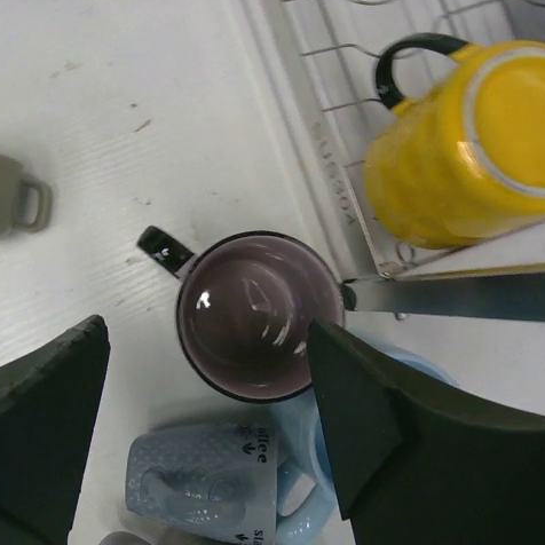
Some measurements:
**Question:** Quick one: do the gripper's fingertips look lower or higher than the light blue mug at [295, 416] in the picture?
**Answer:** higher

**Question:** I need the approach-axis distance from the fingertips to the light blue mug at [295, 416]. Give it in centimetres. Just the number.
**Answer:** 1.5

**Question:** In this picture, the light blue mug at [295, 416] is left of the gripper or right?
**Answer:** right

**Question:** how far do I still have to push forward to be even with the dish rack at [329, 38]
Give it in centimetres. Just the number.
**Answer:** 26.7

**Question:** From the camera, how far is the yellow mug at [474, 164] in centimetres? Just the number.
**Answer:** 19.2

